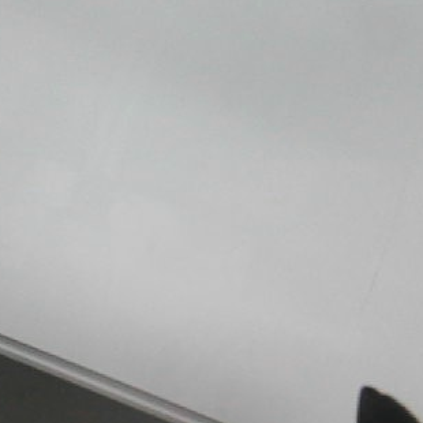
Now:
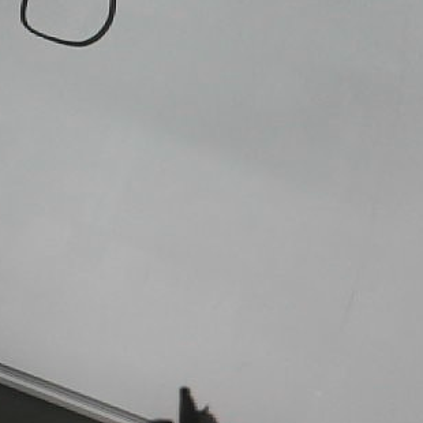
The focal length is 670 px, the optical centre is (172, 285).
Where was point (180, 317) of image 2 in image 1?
[188, 290]
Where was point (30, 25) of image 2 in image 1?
out of view
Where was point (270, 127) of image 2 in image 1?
[292, 85]
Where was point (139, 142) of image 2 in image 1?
[145, 99]
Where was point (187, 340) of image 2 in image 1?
[195, 314]
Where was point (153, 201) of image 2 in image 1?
[160, 165]
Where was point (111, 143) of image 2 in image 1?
[113, 100]
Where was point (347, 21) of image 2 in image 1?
out of view
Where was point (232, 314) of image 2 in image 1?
[244, 288]
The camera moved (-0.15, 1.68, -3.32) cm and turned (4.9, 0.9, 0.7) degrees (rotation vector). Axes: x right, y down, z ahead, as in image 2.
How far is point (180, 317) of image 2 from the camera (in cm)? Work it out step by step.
Match in image 1: (188, 290)
Lens distortion: small
With the camera's turn undone = (188, 290) rotated by (-4.9, -0.9, -0.7) degrees = (178, 347)
Parallax in y = 347 - 317 = 30 px
Pixels from centre = 347 - 285 = 62 px
Depth = (focal length * move down - pixels from centre * move ahead) / parallax = (670 * 1.68 - 62 * (-3.32)) / 30 = (1125.6 - (-205.84)) / 30 = 1331.44 / 30 = 44.4 cm
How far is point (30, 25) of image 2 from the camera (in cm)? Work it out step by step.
Match in image 1: out of view, so can't triangulate
Depth ≈ 38.1 cm
